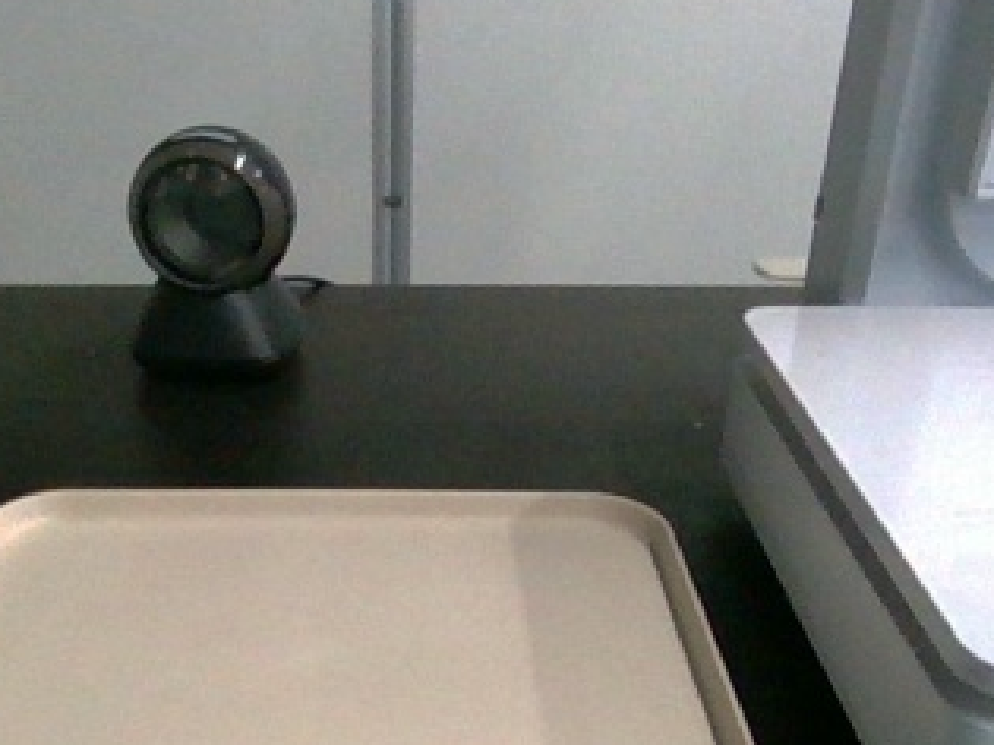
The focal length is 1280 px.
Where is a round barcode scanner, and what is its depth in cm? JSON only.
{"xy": [209, 194], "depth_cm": 70.5}
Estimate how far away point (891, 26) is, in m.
0.614
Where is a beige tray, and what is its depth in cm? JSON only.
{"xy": [140, 667], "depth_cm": 49.2}
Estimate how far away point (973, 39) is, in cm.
58.3
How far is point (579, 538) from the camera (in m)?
0.570
